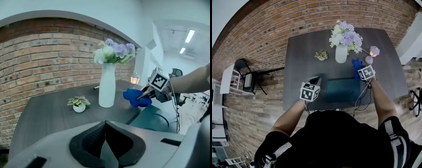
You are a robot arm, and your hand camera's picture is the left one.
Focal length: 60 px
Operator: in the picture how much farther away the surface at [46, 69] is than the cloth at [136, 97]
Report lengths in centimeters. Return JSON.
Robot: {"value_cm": 8.5}
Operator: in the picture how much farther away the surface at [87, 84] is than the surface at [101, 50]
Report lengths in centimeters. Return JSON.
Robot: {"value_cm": 44.3}
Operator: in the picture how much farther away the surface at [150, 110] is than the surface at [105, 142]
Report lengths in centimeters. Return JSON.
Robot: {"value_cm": 6.6}
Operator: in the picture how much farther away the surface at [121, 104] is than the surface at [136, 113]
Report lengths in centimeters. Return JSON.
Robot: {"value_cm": 7.8}
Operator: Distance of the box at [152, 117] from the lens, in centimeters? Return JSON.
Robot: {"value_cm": 17.9}
